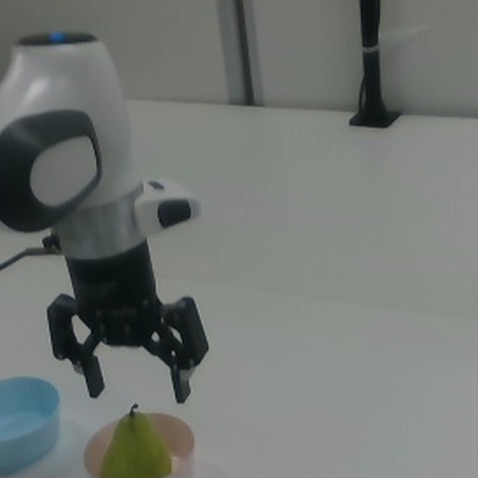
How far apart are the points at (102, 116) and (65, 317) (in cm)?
22.0
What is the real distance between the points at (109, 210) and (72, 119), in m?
0.093
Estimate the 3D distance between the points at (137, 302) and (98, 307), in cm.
3.4
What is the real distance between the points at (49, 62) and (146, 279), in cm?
21.4
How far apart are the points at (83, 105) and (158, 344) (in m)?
0.236
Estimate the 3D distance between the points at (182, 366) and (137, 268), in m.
0.108
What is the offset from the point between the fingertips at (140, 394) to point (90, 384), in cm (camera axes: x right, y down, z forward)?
-4.9, -1.0, 0.0
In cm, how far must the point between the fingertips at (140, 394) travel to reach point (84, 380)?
5.7
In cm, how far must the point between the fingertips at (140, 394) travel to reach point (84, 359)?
6.4
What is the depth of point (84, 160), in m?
0.830
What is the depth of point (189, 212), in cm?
93.8
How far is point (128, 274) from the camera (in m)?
0.929
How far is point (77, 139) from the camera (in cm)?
82.0
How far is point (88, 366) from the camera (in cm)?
102.0
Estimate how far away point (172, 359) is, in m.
0.977
